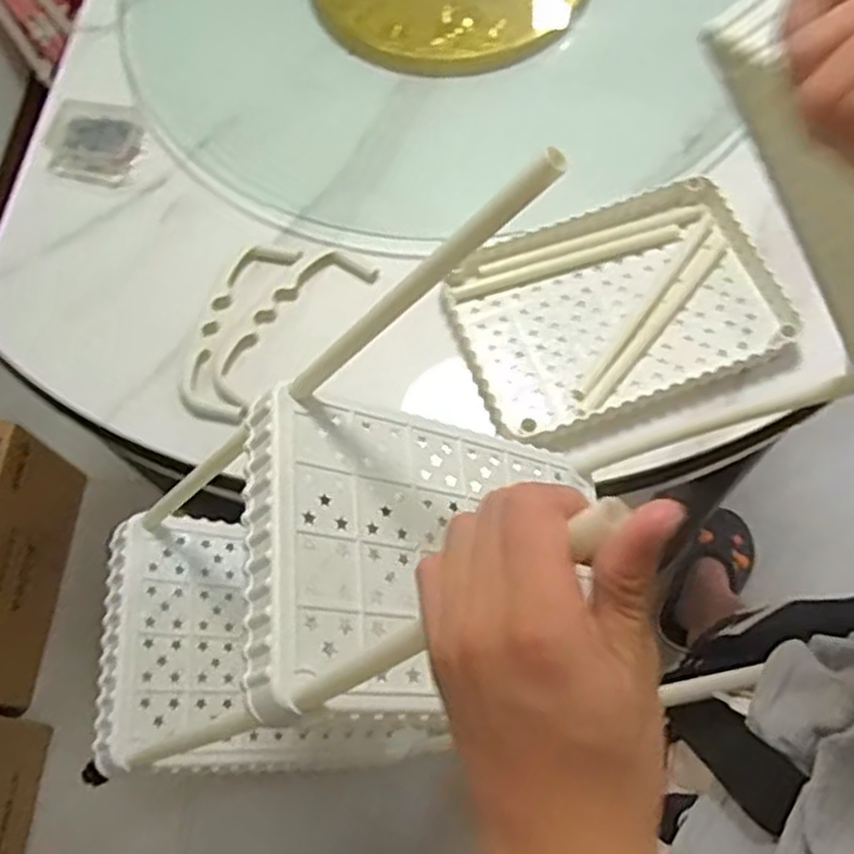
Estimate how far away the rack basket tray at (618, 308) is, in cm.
74.7
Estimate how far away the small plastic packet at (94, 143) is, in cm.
86.9
